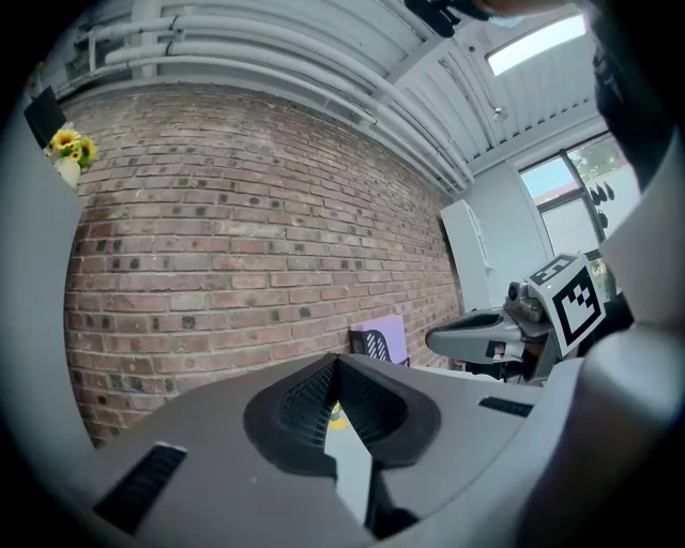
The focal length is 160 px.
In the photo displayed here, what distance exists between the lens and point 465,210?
128.4 cm

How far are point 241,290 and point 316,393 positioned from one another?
47.6 centimetres

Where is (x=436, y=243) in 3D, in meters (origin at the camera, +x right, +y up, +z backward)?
(0.867, 0.279, -1.356)

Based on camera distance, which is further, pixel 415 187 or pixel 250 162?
pixel 415 187

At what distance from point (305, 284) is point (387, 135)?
5.335ft

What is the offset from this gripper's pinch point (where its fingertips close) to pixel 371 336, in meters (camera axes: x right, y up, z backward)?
(0.104, -0.182, -0.467)

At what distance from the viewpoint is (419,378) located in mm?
69

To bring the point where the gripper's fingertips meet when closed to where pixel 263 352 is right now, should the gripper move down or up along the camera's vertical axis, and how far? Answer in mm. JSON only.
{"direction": "down", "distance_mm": 192}

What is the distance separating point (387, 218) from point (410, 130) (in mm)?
1039

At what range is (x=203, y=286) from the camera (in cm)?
39.0

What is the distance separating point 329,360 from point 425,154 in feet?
7.22

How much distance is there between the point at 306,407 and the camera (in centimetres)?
6.9

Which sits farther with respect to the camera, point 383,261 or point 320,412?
point 383,261

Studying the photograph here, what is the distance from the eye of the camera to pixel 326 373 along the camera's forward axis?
0.09m

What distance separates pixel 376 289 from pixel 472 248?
1.20 metres

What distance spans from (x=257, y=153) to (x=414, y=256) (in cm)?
108.6

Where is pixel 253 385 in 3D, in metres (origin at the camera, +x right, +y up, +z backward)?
(-0.042, -0.053, -0.062)

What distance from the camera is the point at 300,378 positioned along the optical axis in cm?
7.3

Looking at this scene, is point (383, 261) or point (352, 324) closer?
point (352, 324)

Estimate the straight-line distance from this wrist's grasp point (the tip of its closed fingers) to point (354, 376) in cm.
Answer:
2.7

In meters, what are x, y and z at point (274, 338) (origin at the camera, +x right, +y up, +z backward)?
(-0.214, -0.207, -0.473)

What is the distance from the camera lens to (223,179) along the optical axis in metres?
0.47

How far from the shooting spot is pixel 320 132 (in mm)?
847

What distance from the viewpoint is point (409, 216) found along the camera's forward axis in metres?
1.17

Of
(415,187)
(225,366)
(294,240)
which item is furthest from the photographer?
(415,187)

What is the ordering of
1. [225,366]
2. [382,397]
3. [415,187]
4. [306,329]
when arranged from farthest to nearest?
[415,187]
[306,329]
[225,366]
[382,397]

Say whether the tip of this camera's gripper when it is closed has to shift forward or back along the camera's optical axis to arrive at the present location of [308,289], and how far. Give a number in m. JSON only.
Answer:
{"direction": "forward", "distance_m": 0.470}
